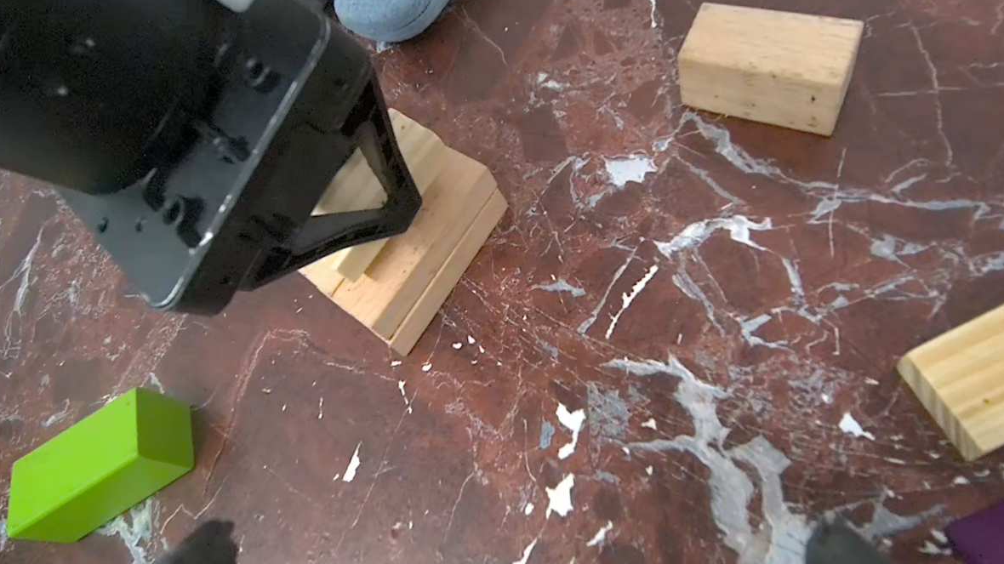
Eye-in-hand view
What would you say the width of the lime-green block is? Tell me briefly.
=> To fit around the lime-green block, the fingers should spread 39 mm.
